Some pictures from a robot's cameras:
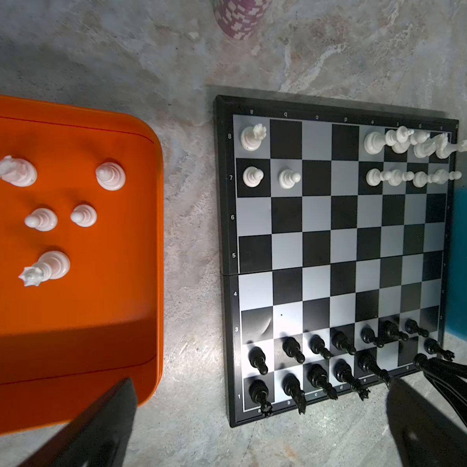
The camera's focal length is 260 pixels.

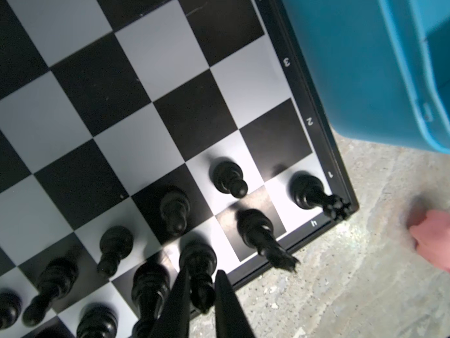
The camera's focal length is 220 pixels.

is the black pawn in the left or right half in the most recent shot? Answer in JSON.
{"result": "left"}
